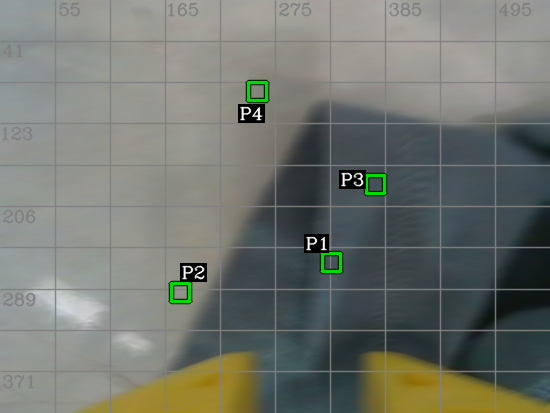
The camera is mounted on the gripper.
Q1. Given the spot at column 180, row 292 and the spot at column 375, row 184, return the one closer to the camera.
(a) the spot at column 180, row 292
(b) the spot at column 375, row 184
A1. b

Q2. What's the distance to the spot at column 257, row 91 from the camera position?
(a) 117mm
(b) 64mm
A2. a

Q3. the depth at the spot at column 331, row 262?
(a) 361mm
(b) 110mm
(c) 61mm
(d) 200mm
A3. b

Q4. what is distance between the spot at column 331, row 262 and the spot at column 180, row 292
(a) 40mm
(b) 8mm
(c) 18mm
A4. a

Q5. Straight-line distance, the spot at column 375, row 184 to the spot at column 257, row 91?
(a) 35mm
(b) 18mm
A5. a

